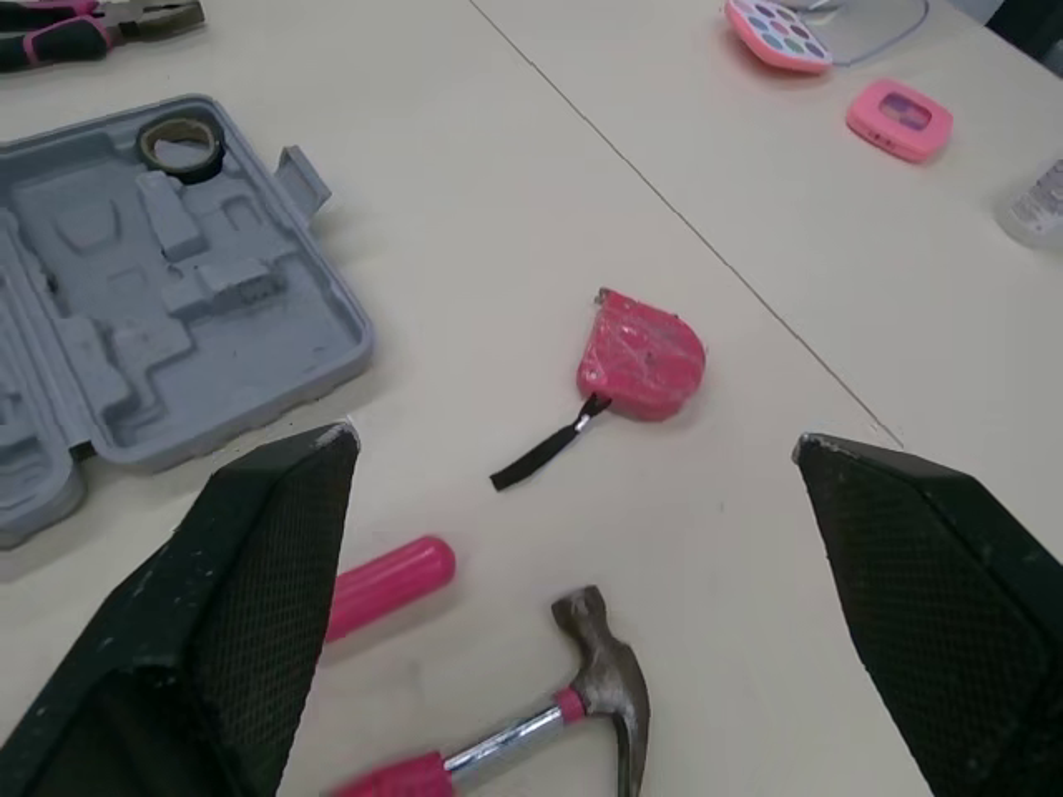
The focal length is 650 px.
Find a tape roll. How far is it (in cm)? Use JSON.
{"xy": [183, 128], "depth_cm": 34.8}
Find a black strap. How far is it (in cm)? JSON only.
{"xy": [552, 447], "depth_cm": 29.2}
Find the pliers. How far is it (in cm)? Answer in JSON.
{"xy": [63, 29], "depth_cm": 37.5}
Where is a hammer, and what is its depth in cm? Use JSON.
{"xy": [607, 688], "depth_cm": 23.5}
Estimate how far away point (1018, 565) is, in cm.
6.3
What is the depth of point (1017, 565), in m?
0.063
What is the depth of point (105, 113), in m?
0.365
